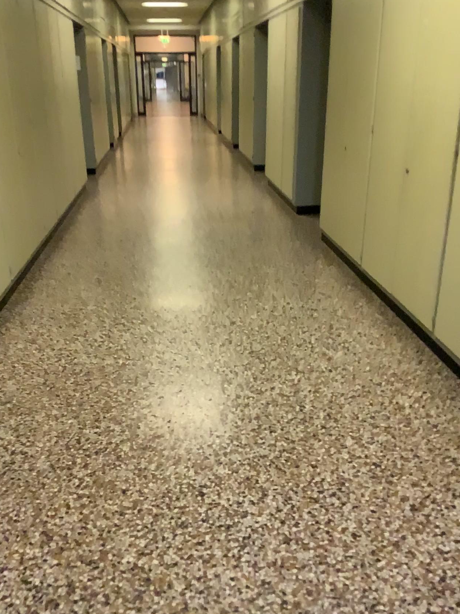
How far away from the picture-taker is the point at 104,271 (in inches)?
184

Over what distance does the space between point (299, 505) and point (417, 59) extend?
8.14 ft

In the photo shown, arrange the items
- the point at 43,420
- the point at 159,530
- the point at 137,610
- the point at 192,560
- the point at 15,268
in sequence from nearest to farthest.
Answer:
the point at 137,610, the point at 192,560, the point at 159,530, the point at 43,420, the point at 15,268

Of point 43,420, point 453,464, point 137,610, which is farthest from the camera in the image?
point 43,420

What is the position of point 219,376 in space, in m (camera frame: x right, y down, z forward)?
(-0.05, 0.37, 3.09)

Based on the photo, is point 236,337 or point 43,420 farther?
point 236,337

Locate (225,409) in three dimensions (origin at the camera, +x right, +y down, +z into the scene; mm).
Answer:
(-23, 490, 2796)

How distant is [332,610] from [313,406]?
113 cm

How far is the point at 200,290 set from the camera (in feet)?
14.0

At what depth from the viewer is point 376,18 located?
3783 mm

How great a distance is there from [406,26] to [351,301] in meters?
1.75

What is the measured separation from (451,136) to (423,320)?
3.42 feet

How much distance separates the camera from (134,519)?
6.94 feet

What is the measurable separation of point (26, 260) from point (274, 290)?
200 centimetres

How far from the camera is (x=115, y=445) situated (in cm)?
254

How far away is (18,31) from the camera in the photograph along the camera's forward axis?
4.53 m

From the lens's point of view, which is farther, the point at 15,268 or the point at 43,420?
the point at 15,268

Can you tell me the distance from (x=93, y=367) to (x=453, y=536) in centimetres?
196

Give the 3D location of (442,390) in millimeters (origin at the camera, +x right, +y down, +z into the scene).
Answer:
(1062, 414, 2925)

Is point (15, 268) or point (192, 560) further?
point (15, 268)

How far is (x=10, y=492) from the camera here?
88.5 inches

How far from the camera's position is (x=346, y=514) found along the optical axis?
2.12 m

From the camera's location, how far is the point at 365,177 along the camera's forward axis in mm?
4202
